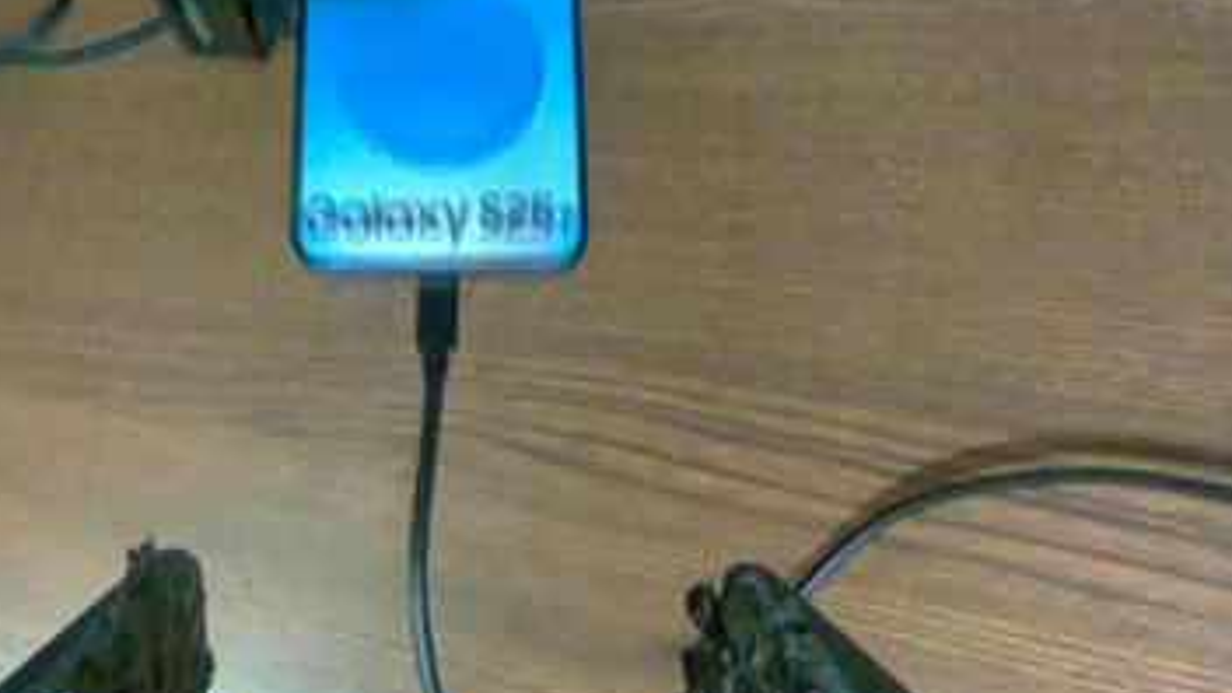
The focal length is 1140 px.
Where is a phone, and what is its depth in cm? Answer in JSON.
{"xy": [442, 47], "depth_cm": 31.2}
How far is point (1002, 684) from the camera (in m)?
0.300
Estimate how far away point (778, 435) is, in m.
0.347
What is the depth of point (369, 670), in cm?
39.1
